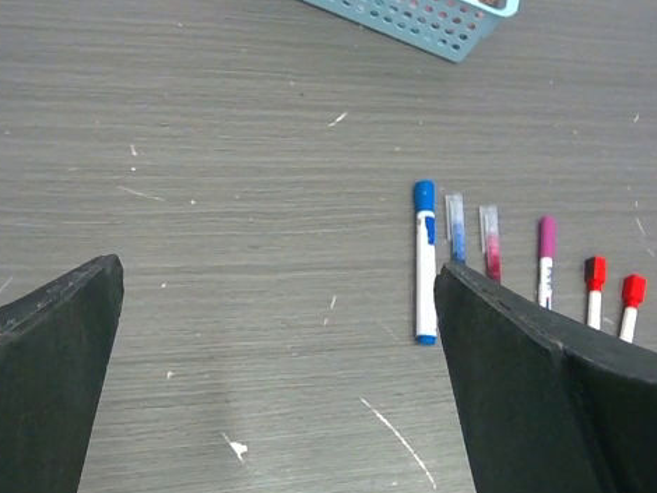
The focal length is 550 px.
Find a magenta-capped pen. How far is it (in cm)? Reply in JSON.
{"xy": [547, 225], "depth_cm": 49.2}
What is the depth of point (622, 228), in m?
0.518
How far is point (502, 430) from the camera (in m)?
0.104
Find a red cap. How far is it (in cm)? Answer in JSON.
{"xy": [596, 264], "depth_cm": 47.9}
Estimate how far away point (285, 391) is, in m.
0.395
